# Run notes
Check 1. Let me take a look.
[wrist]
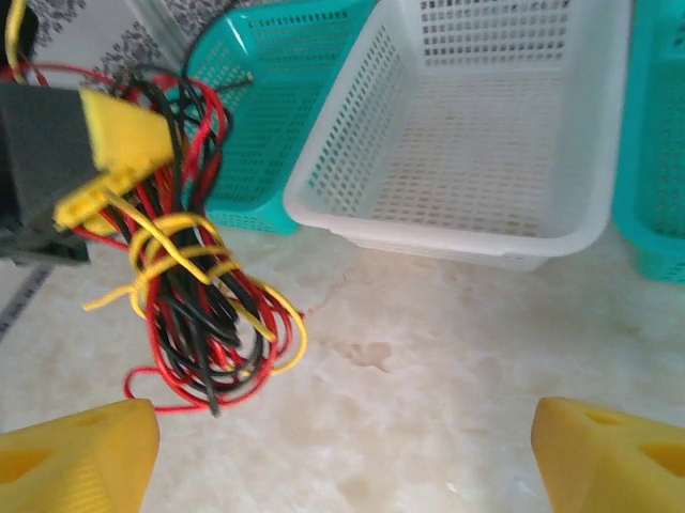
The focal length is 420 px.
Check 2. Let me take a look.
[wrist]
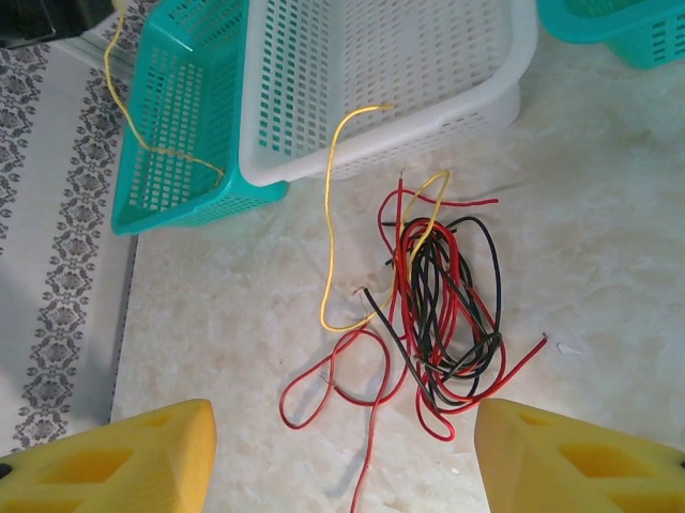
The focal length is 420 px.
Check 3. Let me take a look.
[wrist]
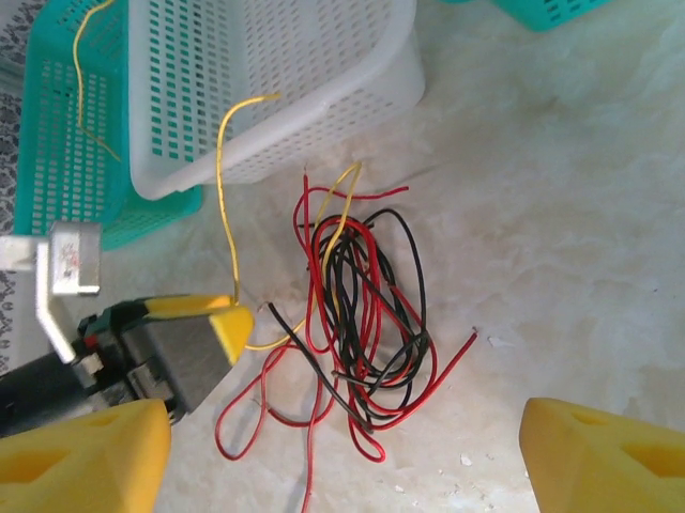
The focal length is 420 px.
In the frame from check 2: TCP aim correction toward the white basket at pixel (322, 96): 21 mm to the left; 34 mm up
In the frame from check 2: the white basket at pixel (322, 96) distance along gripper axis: 427 mm
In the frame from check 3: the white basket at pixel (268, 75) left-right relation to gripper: Left
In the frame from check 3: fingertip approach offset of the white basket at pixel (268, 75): 384 mm
